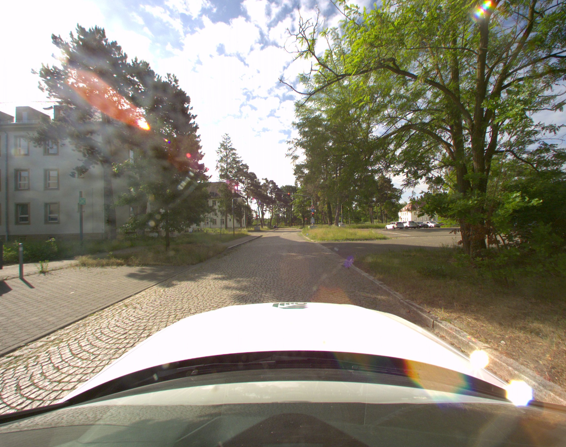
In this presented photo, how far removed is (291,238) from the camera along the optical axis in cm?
2319

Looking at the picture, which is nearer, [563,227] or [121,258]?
[563,227]

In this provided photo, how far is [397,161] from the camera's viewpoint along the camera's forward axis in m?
4.75

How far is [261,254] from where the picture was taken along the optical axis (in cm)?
1069

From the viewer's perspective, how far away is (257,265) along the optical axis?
8.00 m

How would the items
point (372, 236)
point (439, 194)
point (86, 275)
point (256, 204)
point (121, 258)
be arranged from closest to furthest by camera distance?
point (439, 194), point (86, 275), point (121, 258), point (372, 236), point (256, 204)

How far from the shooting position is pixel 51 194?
854 inches

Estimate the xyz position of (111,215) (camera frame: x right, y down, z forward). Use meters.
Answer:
(-15.77, -0.63, 19.01)

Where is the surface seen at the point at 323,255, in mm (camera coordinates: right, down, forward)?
(1805, 1615, 10431)

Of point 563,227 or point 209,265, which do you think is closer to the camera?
point 563,227

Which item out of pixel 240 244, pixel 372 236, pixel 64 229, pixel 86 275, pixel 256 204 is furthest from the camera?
pixel 256 204

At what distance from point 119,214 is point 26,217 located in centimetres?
831

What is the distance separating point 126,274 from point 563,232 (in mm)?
12903

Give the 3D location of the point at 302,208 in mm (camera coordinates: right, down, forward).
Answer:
(4849, -4261, 66365)

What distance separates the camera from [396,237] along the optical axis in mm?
20728

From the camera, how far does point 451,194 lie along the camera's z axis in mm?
3965

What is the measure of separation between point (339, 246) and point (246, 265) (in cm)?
751

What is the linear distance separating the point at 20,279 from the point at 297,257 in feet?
30.7

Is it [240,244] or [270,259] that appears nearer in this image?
[270,259]

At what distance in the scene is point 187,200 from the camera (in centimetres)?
1246

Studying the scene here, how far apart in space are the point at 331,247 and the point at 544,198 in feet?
30.8

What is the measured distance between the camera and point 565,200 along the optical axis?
487 cm

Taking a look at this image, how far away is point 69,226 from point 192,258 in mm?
21549
